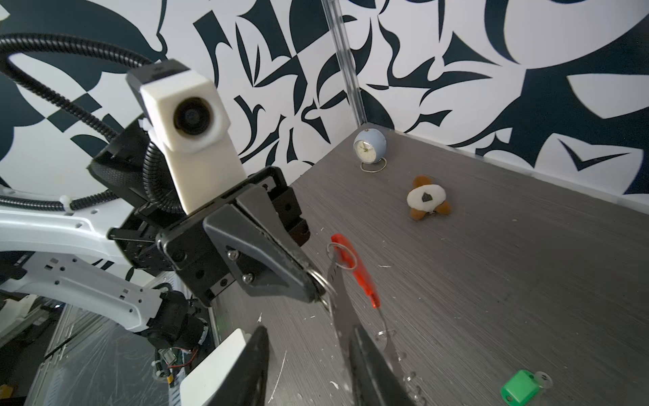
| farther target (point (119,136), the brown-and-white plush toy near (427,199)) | the brown-and-white plush toy near (427,199) |
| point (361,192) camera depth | 24.5 in |
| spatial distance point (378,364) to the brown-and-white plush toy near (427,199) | 18.8 in |
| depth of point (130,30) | 19.4 in |
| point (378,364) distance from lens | 2.6 in |
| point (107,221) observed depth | 10.4 in |
